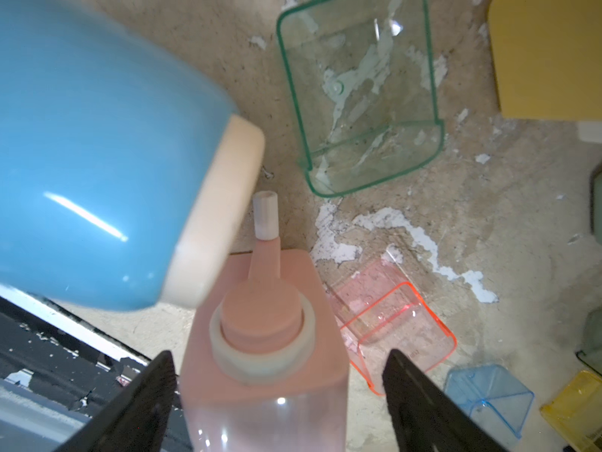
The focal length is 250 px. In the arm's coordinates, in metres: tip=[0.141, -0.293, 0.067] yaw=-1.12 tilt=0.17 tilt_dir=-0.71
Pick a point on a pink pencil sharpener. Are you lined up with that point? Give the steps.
Pink pencil sharpener: at (265, 375)
Where the gripper would land: (283, 365)
Gap right in the image ≈ -0.008 m
Gap up in the image ≈ 0.020 m (as if seen from straight overhead; perspective puts the point's pixel below the landing spot)
Image right, in the arm's axes = (cos(yaw), sin(yaw)) = (cos(-1.12), sin(-1.12)) = (0.436, -0.900)
Image up, in the arm's axes = (-sin(yaw), cos(yaw)) = (0.900, 0.436)
Move = gap right * image right + gap up * image up = -0.008 * (0.436, -0.900) + 0.020 * (0.900, 0.436) = (0.015, 0.016) m
Target = tip + move = (0.141, -0.293) + (0.015, 0.016) = (0.156, -0.277) m
Length of the move = sqrt(0.015^2 + 0.016^2) = 0.022 m
Lined up (within 0.02 m)? 0.022 >= 0.02, so no
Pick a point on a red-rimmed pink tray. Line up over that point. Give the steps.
Red-rimmed pink tray: at (393, 325)
Where the gripper would land: (283, 365)
Gap right in the image ≈ 0.086 m
Gap up in the image ≈ -0.047 m (as if seen from straight overhead; perspective puts the point's pixel above the landing spot)
Image right, in the arm's axes = (cos(yaw), sin(yaw)) = (cos(-1.12), sin(-1.12)) = (0.436, -0.900)
Image up, in the arm's axes = (-sin(yaw), cos(yaw)) = (0.900, 0.436)
Move = gap right * image right + gap up * image up = 0.086 * (0.436, -0.900) + (-0.047) * (0.900, 0.436) = (-0.005, -0.098) m
Target = tip + move = (0.141, -0.293) + (-0.005, -0.098) = (0.136, -0.391) m
Length of the move = sqrt((-0.005)^2 + (-0.098)^2) = 0.098 m
Lined up already (within 0.02 m)? 0.098 >= 0.02, so no
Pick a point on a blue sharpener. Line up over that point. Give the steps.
Blue sharpener: at (61, 156)
Where the gripper would land: (283, 365)
Gap right in the image ≈ -0.036 m
Gap up in the image ≈ 0.079 m
Image right, in the arm's axes = (cos(yaw), sin(yaw)) = (cos(-1.12), sin(-1.12)) = (0.436, -0.900)
Image up, in the arm's axes = (-sin(yaw), cos(yaw)) = (0.900, 0.436)
Move = gap right * image right + gap up * image up = -0.036 * (0.436, -0.900) + 0.079 * (0.900, 0.436) = (0.055, 0.067) m
Target = tip + move = (0.141, -0.293) + (0.055, 0.067) = (0.196, -0.226) m
Length of the move = sqrt(0.055^2 + 0.067^2) = 0.087 m
Lined up already (within 0.02 m)? 0.087 >= 0.02, so no
